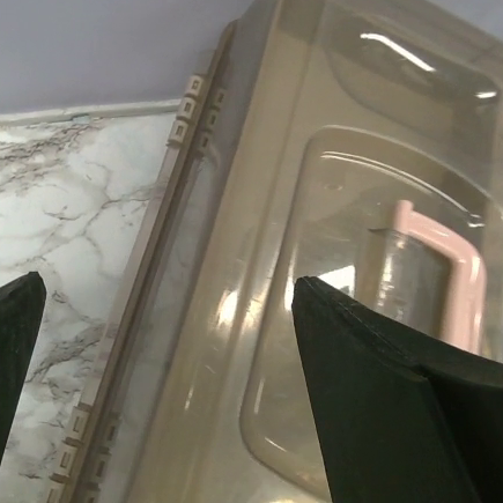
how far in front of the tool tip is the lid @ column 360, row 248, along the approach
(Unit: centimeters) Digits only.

5.4

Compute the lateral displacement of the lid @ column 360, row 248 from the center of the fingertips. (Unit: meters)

right 0.090

